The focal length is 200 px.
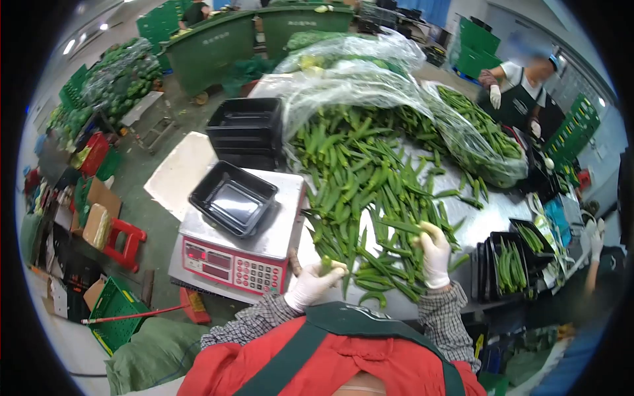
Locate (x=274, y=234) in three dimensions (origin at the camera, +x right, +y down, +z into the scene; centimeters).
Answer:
(-11.2, 7.8, 43.8)

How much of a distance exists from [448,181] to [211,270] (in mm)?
844

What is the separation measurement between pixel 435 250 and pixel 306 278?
25.5cm

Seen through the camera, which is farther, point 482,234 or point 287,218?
point 482,234

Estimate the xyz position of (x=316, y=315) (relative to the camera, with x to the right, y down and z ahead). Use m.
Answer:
(-0.011, 0.157, 0.242)

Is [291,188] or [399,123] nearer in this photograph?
[291,188]

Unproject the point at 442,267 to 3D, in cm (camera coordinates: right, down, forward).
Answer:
(22.8, 13.1, 32.8)

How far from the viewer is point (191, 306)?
3.403ft

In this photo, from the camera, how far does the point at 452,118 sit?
644 millimetres

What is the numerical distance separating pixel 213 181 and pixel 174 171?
608 mm

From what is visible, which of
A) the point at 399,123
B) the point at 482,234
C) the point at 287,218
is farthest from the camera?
the point at 399,123

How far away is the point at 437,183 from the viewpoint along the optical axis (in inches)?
26.02

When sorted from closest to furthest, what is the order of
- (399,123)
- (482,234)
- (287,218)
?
(287,218) < (482,234) < (399,123)

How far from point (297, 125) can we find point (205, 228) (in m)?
0.410

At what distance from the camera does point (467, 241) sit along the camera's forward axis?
22.19 inches

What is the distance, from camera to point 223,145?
526 mm

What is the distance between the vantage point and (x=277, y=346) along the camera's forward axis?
0.596 ft

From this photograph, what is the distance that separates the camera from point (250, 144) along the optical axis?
1.707 ft

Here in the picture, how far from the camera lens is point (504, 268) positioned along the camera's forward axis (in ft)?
1.153

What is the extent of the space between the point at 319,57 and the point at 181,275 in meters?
1.837

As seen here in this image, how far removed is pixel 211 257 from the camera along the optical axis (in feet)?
1.440

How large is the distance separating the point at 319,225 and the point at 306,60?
162.6 cm
